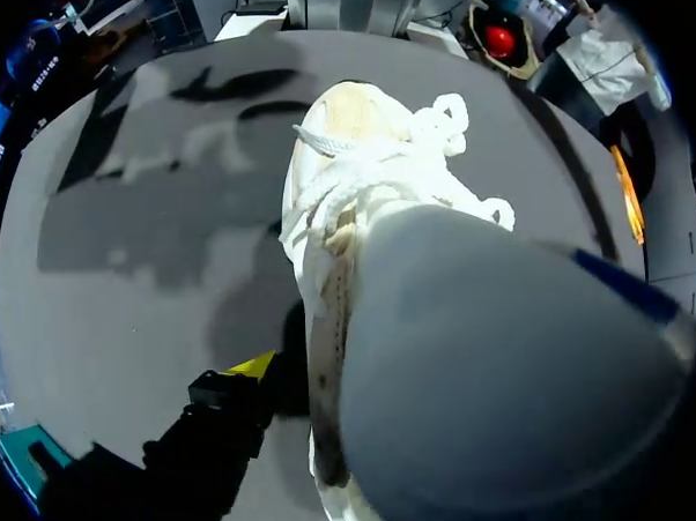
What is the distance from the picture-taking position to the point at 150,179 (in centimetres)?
15.3

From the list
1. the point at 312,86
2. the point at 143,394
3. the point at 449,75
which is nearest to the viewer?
the point at 143,394

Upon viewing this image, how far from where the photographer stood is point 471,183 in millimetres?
187

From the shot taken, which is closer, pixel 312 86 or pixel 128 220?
pixel 128 220

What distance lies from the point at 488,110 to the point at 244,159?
26.6 centimetres

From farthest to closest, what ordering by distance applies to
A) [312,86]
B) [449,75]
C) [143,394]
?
[449,75] > [312,86] > [143,394]

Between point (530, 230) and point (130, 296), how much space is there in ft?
1.196

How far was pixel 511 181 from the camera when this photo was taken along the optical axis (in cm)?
19.6

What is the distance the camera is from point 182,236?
0.151m

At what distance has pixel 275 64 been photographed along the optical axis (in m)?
0.184

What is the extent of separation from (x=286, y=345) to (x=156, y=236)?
133 millimetres

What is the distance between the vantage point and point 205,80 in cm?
17.3

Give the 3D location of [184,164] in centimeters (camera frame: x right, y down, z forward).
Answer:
(-13.4, -8.1, 15.9)

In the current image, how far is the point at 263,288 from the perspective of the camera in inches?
6.09

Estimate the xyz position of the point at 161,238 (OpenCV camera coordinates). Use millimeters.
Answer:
(-143, -18, 149)

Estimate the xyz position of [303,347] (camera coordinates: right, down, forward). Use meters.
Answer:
(-0.029, 0.057, 0.153)

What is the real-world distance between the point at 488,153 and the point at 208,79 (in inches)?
11.73

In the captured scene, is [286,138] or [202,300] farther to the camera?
[286,138]

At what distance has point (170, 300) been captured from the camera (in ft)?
0.471

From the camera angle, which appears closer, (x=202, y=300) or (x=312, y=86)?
(x=202, y=300)

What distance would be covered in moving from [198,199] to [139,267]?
7.5 cm

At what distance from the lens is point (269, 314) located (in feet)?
0.501

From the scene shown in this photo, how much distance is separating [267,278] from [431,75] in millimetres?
272
